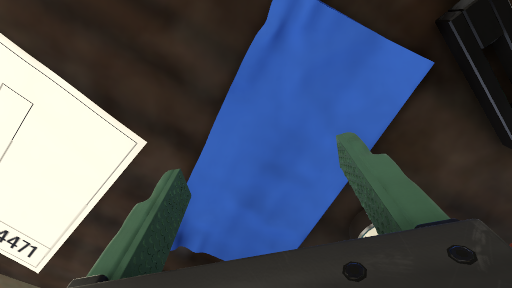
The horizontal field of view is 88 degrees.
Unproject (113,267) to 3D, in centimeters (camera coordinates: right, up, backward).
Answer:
(-4.8, -4.2, -9.0)

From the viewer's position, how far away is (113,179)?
0.23 m

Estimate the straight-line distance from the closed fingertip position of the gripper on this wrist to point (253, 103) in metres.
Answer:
0.07

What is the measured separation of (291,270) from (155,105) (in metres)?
0.18

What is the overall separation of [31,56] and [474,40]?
0.30 metres

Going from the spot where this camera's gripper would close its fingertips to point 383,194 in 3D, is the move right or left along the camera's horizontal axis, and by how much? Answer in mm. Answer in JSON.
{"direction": "right", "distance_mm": 42}

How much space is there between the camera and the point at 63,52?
0.625ft

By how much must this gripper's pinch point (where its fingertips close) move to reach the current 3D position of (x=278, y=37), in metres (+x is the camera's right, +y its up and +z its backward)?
(0.013, 0.085, -0.028)

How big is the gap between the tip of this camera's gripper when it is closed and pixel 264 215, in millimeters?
102

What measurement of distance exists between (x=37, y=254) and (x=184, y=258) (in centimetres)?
15.1

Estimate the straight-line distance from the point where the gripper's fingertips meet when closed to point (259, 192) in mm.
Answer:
86

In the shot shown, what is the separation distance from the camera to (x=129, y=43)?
187 millimetres

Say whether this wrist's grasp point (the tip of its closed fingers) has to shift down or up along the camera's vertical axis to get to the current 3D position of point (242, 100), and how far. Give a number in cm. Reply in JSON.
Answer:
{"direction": "up", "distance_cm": 4.6}

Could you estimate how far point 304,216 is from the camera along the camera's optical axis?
237mm

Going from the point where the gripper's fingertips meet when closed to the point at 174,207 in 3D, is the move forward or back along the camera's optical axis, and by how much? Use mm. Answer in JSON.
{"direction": "back", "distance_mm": 19}

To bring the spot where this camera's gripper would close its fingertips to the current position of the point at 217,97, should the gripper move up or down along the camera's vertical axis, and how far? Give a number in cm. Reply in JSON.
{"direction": "up", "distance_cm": 4.9}

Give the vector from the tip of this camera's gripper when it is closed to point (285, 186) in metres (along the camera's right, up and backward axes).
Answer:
(0.023, -0.023, -0.076)

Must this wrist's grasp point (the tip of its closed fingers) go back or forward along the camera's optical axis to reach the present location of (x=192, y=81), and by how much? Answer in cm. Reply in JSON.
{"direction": "forward", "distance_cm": 4.5}

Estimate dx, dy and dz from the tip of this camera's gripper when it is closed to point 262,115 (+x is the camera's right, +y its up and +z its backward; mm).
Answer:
(3, 35, -52)

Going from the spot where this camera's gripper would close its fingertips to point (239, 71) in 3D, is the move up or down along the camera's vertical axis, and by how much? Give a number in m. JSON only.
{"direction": "up", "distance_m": 0.064}
